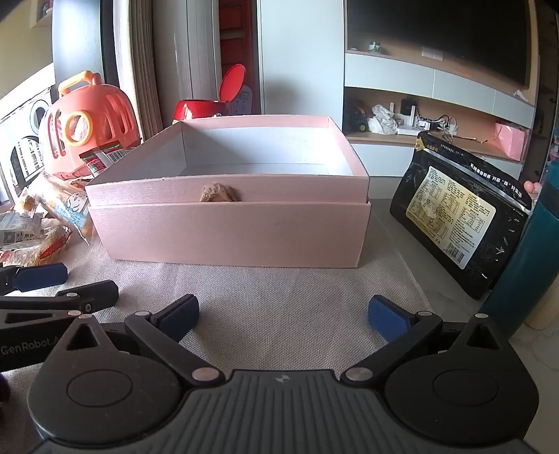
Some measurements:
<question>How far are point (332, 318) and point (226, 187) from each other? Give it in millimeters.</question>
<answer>Close to 97 millimeters.</answer>
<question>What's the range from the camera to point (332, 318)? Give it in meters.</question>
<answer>0.145 meters, roughly.</answer>
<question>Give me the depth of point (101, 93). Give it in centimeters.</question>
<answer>It's 30.0 centimeters away.</answer>
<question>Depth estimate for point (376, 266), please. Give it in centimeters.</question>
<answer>Approximately 17.6 centimeters.</answer>
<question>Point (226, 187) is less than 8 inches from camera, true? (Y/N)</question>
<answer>Y.</answer>
